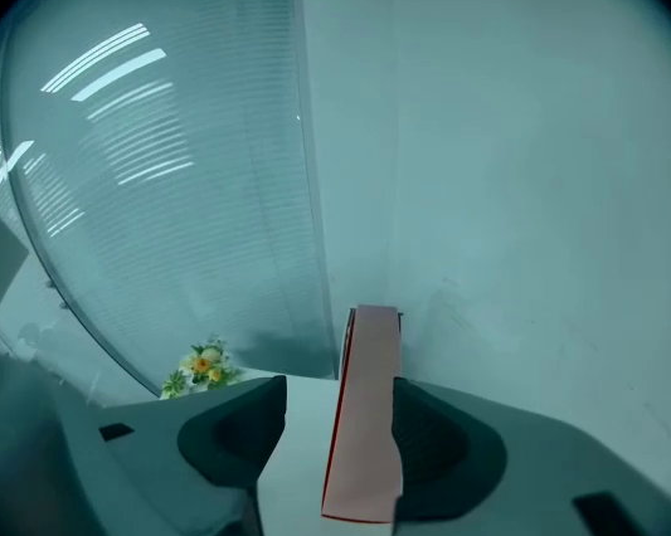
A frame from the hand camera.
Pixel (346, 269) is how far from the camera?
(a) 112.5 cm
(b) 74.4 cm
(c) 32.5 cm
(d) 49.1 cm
(b)
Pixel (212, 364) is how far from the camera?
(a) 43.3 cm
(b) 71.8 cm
(a)
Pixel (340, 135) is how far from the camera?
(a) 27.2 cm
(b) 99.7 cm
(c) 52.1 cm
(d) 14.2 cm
(c)
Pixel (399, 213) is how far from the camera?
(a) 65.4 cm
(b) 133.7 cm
(a)
